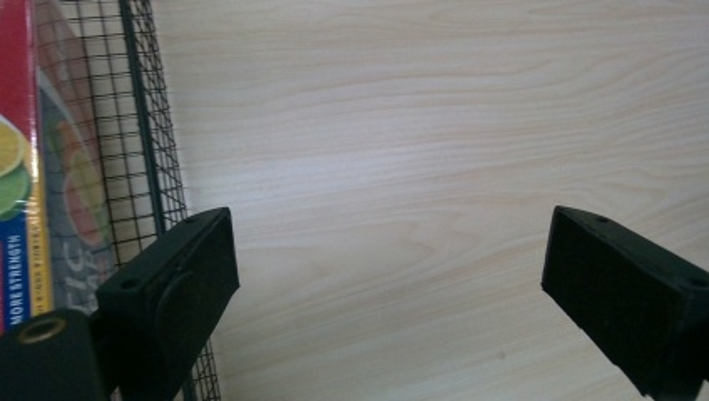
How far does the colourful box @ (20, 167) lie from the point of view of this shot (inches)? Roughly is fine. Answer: It's about 5 inches away.
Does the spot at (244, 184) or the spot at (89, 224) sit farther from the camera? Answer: The spot at (244, 184) is deeper.
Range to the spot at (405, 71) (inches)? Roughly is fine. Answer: Around 11 inches.
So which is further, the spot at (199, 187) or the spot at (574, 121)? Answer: That's the spot at (574, 121).
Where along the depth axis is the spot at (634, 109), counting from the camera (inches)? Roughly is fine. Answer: 13 inches or so.
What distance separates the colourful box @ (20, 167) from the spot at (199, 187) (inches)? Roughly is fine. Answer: Best guess: 4 inches.
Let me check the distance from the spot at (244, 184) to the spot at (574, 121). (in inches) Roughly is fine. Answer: They're about 11 inches apart.
